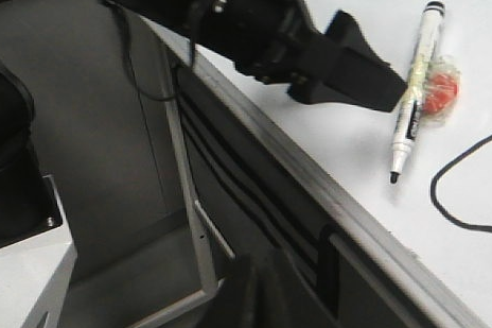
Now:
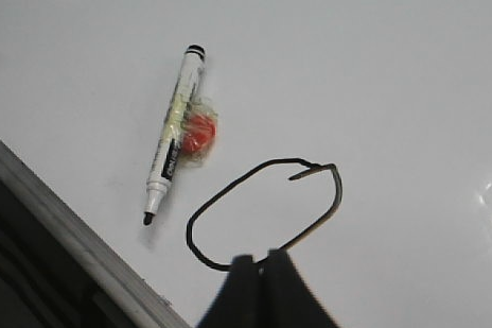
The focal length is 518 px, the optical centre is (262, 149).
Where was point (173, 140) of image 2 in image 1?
[415, 102]
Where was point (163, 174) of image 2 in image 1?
[407, 136]
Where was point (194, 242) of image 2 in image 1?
[439, 200]
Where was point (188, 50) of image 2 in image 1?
[427, 7]
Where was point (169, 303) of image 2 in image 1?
[416, 255]
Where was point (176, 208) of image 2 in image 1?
[419, 167]
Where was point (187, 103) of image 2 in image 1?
[428, 63]
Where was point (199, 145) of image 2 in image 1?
[442, 105]
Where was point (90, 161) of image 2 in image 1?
[332, 120]
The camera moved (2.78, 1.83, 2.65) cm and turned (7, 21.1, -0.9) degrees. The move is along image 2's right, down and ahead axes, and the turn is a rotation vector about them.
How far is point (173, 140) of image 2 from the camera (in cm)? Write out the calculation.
In image 1: (415, 102)
Lens distortion: small
Corrected for the turn = (415, 102) rotated by (-7, -21.1, 0.9) degrees = (220, 168)
Shift in x = 220 - 173 = 47 px
Pixels from centre = 220 - 262 = -42 px
Depth = (focal length * move right - pixels from centre * move ahead) / shift = (518 * 2.78 - (-42) * 2.65) / 47 = (1440.04 - (-111.3)) / 47 = 1551.34 / 47 = 33.0 cm
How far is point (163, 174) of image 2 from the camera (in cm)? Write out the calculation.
In image 1: (407, 136)
Lens distortion: small
Corrected for the turn = (407, 136) rotated by (-7, -21.1, 0.9) degrees = (212, 200)
Shift in x = 212 - 163 = 49 px
Pixels from centre = 212 - 262 = -50 px
Depth = (focal length * move right - pixels from centre * move ahead) / shift = (518 * 2.78 - (-50) * 2.65) / 49 = (1440.04 - (-132.5)) / 49 = 1572.54 / 49 = 32.1 cm
